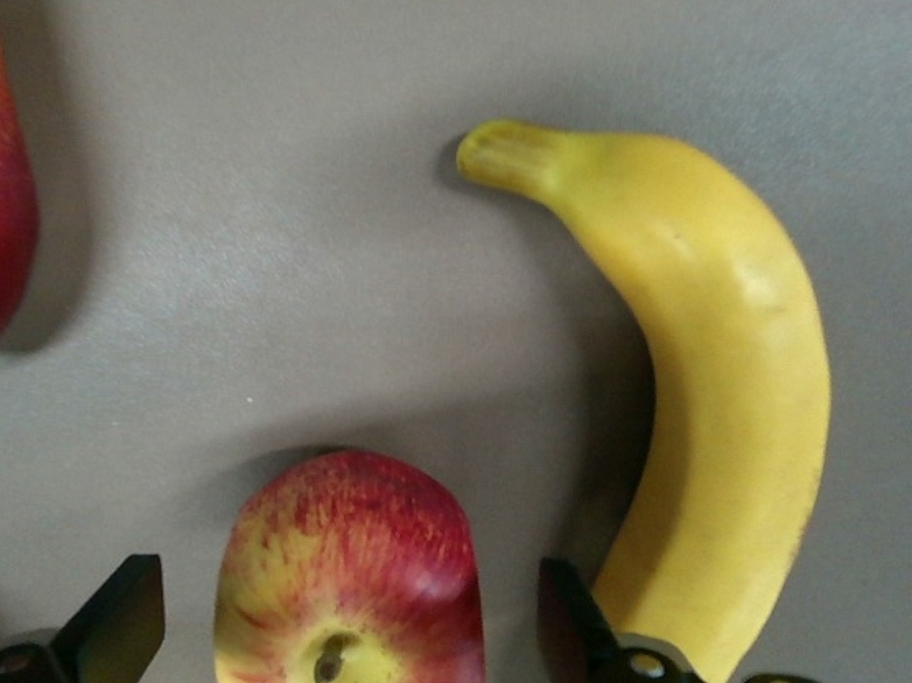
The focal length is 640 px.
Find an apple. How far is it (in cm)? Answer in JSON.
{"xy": [349, 627], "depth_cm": 13.8}
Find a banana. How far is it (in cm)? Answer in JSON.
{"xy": [708, 274], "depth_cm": 14.7}
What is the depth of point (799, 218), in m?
0.18
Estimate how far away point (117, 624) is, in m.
0.13
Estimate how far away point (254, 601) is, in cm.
13.5
